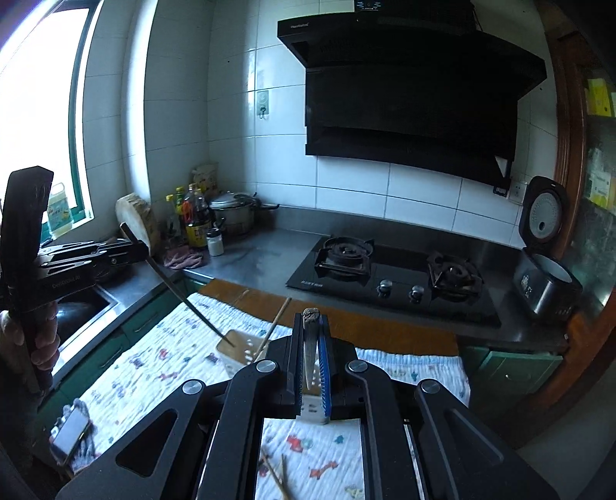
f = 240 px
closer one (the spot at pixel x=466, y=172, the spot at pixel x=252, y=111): The spot at pixel x=466, y=172.
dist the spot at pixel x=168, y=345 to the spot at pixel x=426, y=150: 1085 mm.
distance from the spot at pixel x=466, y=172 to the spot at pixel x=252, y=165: 1012 mm.
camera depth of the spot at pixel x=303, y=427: 352 mm.
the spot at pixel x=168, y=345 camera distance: 502 mm.
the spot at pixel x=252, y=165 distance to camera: 1136 mm.
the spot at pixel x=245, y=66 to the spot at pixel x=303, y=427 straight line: 1435 mm.
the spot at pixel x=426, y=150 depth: 777 mm.
